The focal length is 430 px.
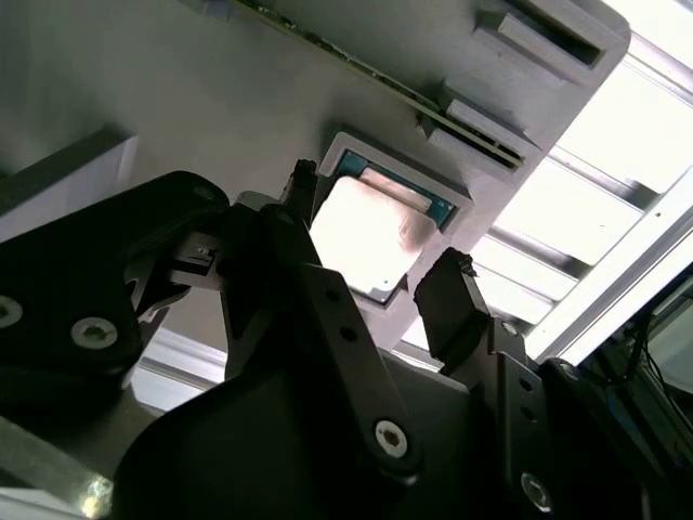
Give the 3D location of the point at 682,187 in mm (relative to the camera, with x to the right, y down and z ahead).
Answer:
(138, -29, 174)

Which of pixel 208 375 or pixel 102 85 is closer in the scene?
pixel 102 85

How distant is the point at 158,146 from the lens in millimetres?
168

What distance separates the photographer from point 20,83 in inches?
6.20

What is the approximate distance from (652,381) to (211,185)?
3.854 ft

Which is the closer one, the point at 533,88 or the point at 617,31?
the point at 617,31

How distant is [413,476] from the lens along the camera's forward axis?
0.197 feet

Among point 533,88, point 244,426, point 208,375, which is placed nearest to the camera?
point 244,426

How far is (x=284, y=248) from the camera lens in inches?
3.93

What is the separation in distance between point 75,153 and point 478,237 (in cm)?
15.5

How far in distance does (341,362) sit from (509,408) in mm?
36

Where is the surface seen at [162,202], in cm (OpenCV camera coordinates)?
(-4.1, -1.3, 9.7)

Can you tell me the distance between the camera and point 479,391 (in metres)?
0.095

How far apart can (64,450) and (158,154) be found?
0.448 ft

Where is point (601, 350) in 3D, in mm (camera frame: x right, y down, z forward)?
(613, 221, 1016)

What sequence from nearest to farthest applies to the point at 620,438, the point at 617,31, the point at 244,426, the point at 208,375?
1. the point at 244,426
2. the point at 620,438
3. the point at 617,31
4. the point at 208,375

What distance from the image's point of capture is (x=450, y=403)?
0.086 metres

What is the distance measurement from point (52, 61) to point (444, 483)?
182 mm

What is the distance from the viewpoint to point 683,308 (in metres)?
1.053

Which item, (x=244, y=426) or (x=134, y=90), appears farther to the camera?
(x=134, y=90)

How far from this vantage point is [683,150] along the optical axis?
0.166 meters

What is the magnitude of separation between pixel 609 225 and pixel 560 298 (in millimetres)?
41

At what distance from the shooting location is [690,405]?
1286 millimetres
